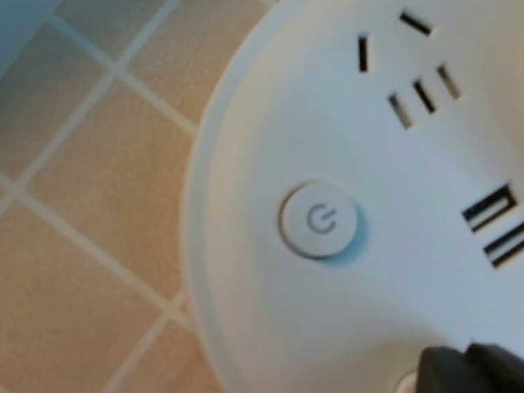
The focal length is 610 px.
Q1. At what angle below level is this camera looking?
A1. about 76 degrees

